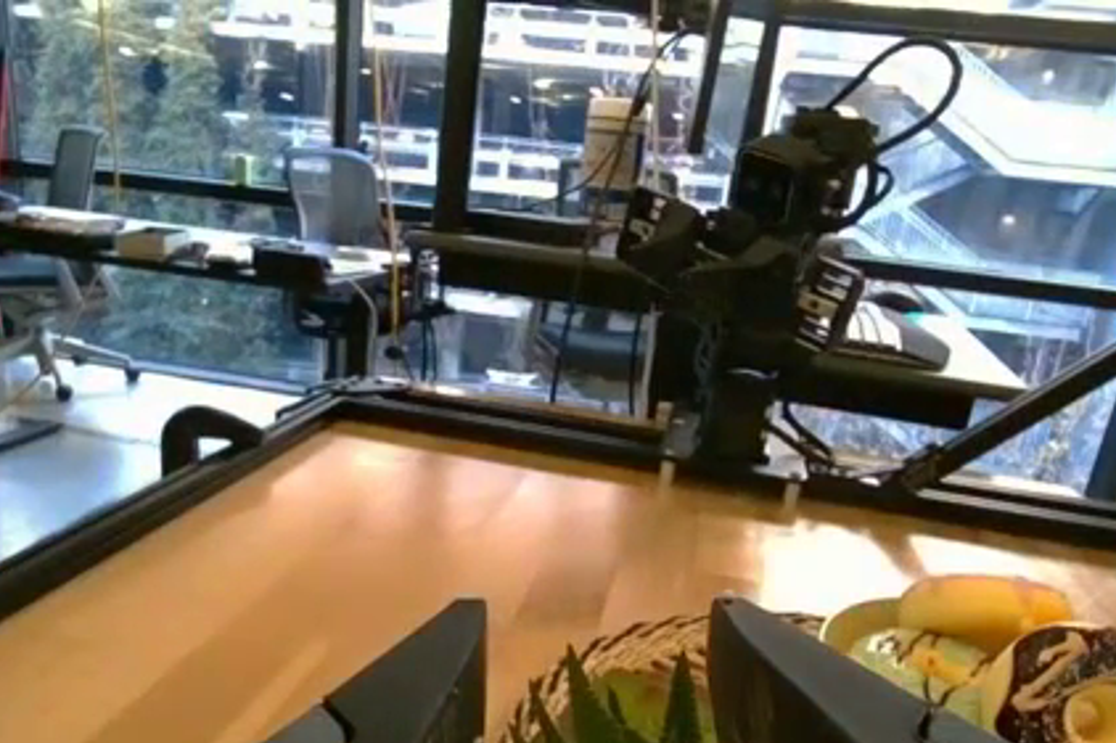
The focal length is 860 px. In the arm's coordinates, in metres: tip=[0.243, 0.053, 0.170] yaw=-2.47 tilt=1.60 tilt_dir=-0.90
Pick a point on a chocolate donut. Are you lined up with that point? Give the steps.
Chocolate donut: at (1093, 702)
Going straight down, the gripper lands: below the picture
Offset right in the picture: about 0.244 m
Offset up in the picture: about 0.216 m
Picture right, in the arm's axes = (cos(yaw), sin(yaw)) = (cos(-2.47), sin(-2.47)) = (-0.783, -0.622)
Picture up, in the arm's axes = (-sin(yaw), cos(yaw)) = (0.622, -0.783)
Move = offset right * picture right + offset up * picture up = 0.244 * (-0.783, -0.622) + 0.216 * (0.622, -0.783) = (-0.057, -0.321) m
New position = tip + move = (0.243, 0.053) + (-0.057, -0.321) = (0.186, -0.268) m
Distance to move = sqrt((-0.057)^2 + (-0.321)^2) = 0.326 m
Lined up (within 0.02 m)? 0.326 >= 0.02, so no
